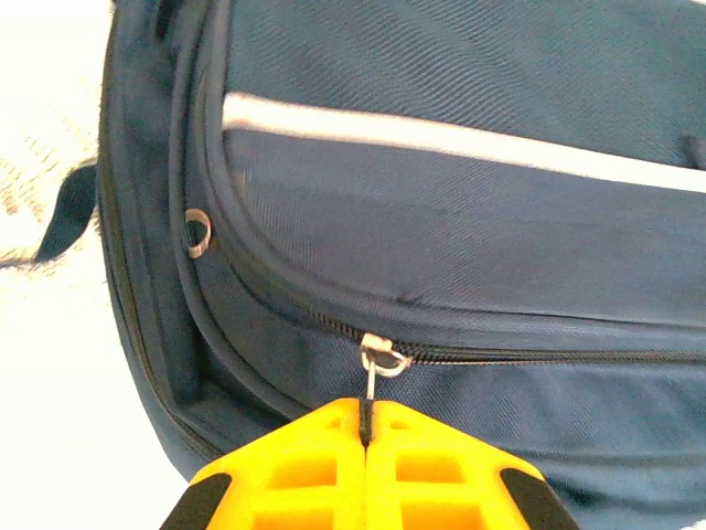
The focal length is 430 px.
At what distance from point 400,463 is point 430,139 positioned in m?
0.121

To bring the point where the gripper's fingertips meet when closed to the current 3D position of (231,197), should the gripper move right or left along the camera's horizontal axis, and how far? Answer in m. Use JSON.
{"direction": "left", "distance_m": 0.042}

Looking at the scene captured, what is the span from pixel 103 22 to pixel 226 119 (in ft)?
0.507

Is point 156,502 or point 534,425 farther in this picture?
point 156,502

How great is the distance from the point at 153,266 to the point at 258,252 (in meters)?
0.043

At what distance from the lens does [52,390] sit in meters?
0.193

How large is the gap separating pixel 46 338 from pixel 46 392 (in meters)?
0.024

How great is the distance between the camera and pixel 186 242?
14.6cm

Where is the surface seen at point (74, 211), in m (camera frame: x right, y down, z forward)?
(-0.140, -0.027, 0.211)

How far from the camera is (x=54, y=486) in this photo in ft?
0.607

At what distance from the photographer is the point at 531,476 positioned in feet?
0.201

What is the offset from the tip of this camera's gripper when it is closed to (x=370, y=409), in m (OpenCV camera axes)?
(0.001, -0.006, -0.008)

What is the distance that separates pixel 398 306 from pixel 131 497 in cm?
15.6

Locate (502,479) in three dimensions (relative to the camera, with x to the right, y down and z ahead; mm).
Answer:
(21, 30, 60)

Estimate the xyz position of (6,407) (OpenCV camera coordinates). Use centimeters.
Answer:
(-15.5, 6.3, 18.8)

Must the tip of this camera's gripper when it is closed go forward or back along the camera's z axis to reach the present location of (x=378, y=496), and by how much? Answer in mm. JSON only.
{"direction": "back", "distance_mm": 36}

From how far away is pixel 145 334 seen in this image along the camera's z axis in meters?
0.143

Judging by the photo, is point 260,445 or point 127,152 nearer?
point 260,445

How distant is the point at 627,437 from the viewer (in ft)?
0.529

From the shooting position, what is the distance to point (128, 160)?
155mm

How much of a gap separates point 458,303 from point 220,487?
0.310 ft

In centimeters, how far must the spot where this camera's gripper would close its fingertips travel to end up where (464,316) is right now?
5.6

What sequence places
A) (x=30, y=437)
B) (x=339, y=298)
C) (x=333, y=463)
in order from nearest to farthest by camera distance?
(x=333, y=463) < (x=339, y=298) < (x=30, y=437)

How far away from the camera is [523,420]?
14.9cm

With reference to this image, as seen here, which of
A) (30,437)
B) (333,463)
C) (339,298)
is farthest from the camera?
(30,437)

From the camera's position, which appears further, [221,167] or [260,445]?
[221,167]

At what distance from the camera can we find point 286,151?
0.148 meters
